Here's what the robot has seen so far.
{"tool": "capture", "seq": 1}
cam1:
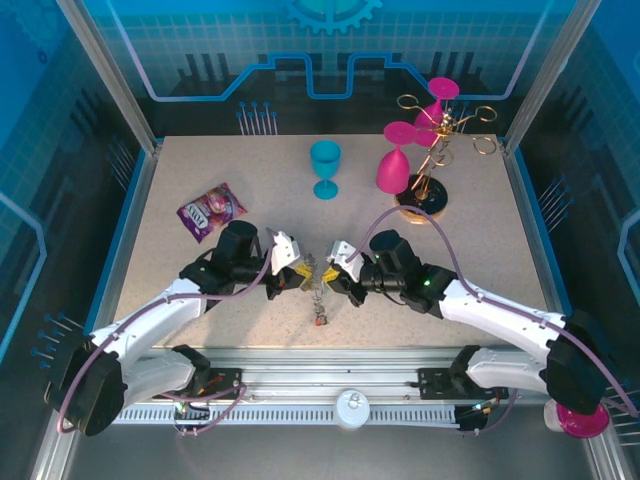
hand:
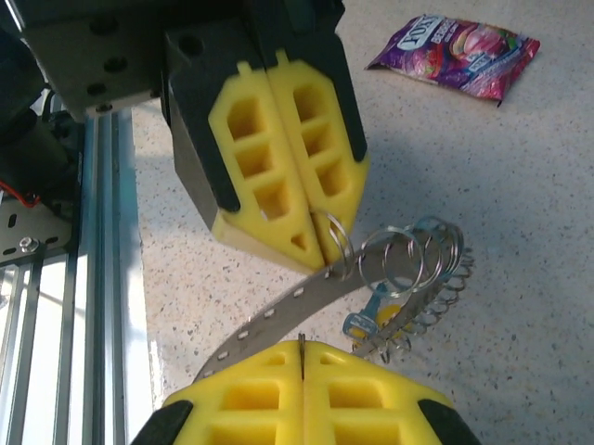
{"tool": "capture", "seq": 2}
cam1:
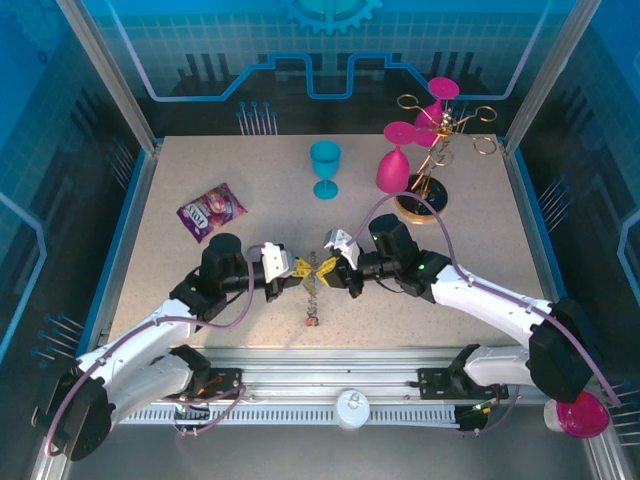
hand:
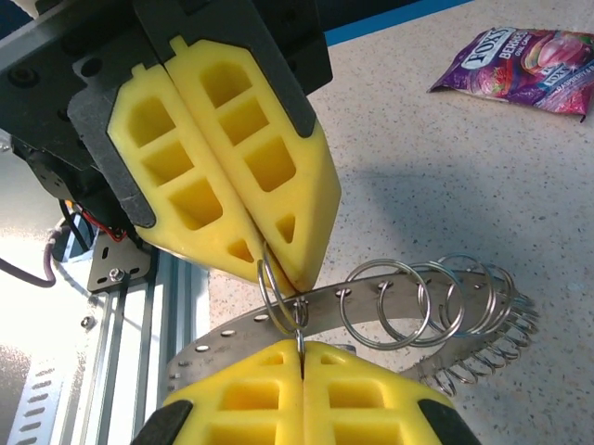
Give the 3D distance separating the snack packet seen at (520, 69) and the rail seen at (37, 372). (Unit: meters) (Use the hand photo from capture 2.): 0.556 metres.
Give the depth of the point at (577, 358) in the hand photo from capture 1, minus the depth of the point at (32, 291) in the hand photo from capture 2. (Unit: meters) -0.139 metres.
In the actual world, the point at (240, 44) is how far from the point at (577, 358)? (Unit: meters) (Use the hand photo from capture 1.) 0.291 metres.
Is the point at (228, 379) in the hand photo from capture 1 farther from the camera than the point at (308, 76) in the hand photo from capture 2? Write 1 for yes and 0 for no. 0
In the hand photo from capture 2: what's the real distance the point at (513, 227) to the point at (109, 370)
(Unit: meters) 0.363 metres.
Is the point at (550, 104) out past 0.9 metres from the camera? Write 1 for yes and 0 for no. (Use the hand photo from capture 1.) 0
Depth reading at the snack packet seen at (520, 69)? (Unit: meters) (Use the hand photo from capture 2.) 0.379 metres.
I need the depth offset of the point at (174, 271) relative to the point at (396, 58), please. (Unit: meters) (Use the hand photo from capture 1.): -0.121 metres.
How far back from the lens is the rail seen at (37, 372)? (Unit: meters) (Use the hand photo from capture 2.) 0.322 metres.
